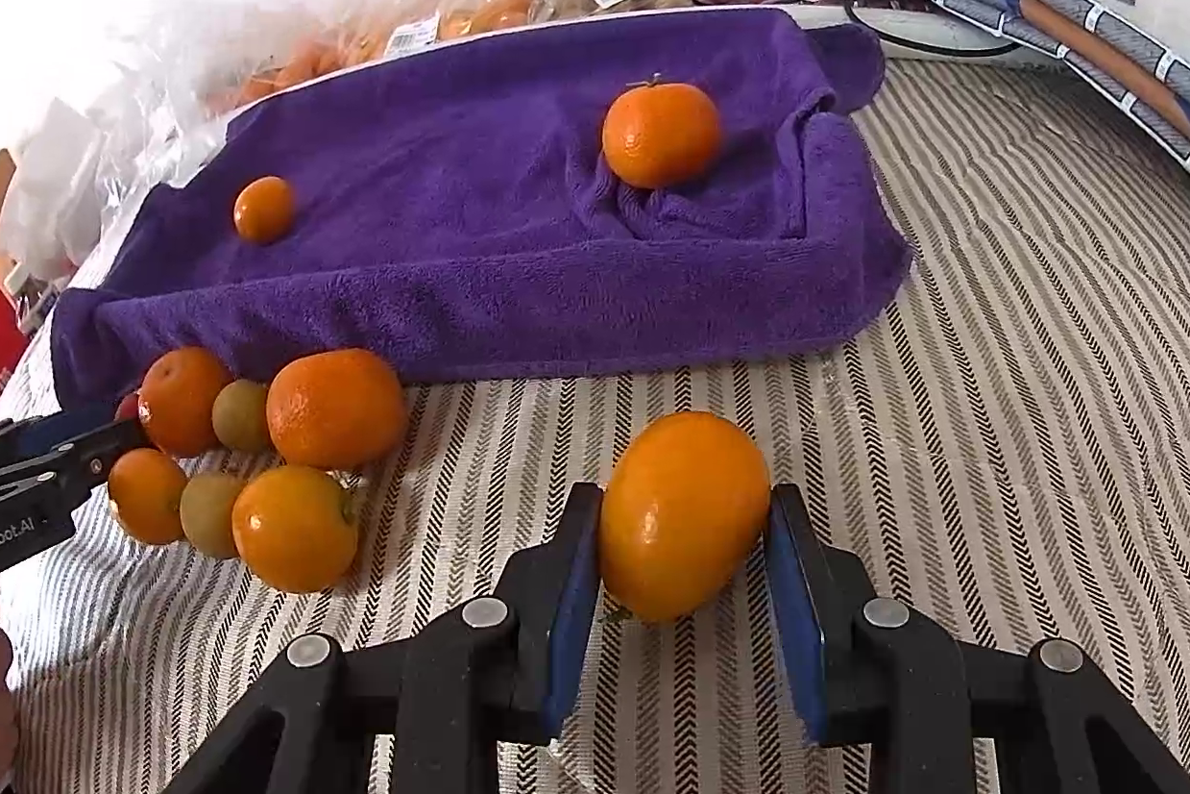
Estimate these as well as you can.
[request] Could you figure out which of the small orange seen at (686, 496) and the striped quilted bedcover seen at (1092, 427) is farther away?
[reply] The striped quilted bedcover is the more distant one.
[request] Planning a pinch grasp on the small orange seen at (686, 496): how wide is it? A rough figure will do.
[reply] Maybe 3 centimeters.
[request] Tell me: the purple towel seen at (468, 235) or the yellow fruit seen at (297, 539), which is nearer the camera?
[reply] the yellow fruit
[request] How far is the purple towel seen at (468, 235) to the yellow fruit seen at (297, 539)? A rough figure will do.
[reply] 13 centimeters or so.
